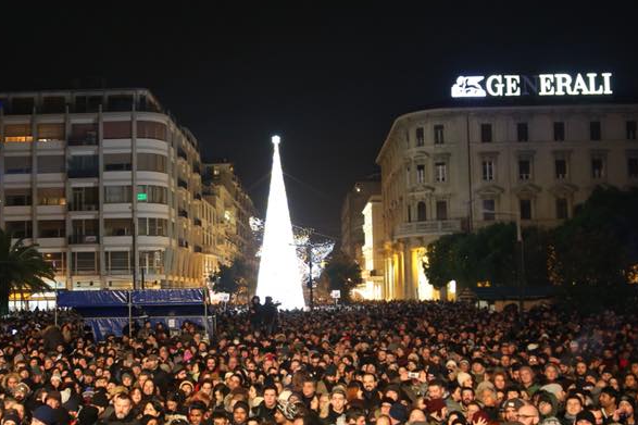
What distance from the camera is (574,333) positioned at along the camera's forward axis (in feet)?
88.5

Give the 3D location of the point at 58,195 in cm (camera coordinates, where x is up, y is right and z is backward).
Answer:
(136, -2030, -6903)

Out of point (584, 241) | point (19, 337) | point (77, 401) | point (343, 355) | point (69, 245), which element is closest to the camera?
point (77, 401)

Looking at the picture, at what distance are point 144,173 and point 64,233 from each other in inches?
301

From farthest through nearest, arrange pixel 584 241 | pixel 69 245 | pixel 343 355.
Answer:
1. pixel 69 245
2. pixel 584 241
3. pixel 343 355

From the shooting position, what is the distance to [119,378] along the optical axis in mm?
15011

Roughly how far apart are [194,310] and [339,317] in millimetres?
7586

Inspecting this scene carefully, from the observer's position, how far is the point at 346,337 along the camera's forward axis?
22738 mm

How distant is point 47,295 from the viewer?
6459 centimetres

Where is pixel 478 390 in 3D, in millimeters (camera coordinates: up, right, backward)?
(-2560, 2287, -12932)

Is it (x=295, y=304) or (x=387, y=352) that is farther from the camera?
(x=295, y=304)

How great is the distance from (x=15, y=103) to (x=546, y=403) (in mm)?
65174

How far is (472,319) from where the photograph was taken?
32.8 meters

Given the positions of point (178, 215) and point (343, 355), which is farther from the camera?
point (178, 215)

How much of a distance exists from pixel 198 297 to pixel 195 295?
13cm

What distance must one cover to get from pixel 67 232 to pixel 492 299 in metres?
34.5

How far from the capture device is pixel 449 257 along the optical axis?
72238mm

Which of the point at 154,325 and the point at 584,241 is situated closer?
the point at 154,325

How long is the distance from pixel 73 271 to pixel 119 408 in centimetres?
5927

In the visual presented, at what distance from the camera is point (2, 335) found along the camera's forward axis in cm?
2573

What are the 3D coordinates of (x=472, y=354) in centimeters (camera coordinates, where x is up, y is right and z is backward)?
(-287, 308, -1817)

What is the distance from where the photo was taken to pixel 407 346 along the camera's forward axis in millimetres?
19858

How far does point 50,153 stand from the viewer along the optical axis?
226 feet
